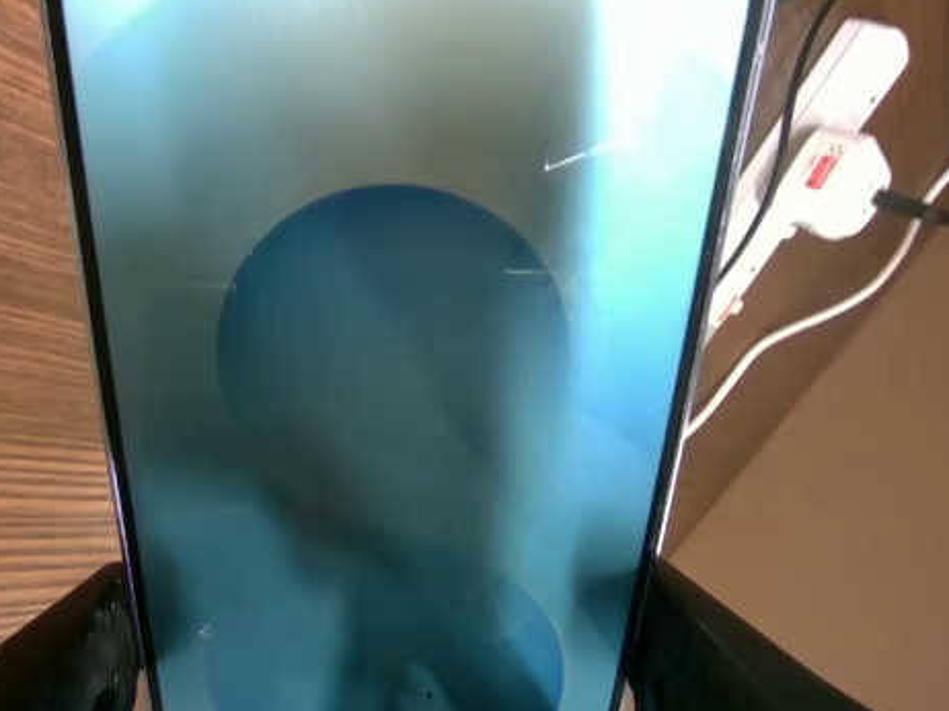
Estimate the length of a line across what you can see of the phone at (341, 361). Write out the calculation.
True span ~ 7.2 cm
Endpoints: (95, 361), (695, 361)
Span in pixels = 695 - 95 = 600 px
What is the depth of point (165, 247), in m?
0.07
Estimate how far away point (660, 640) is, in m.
0.08
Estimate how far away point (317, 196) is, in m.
0.07
